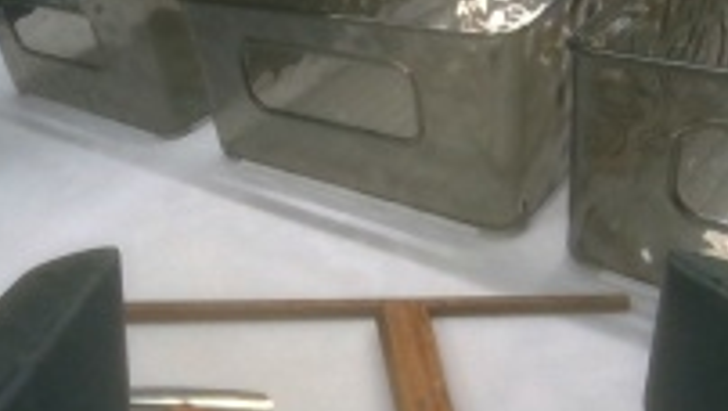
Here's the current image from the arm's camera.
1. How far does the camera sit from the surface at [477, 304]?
About 25.3 cm from the camera.
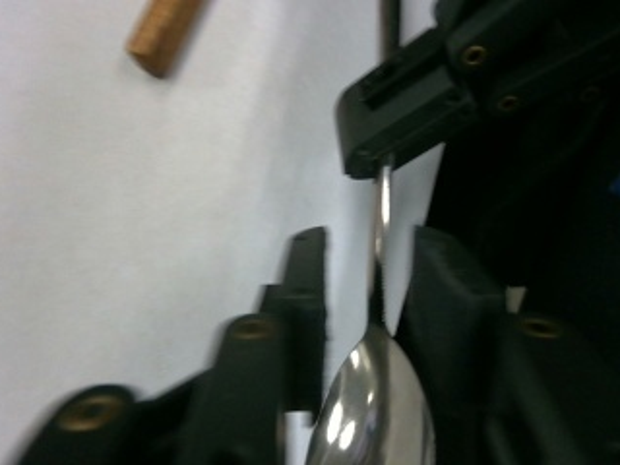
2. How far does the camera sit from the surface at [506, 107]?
About 10.9 cm from the camera.
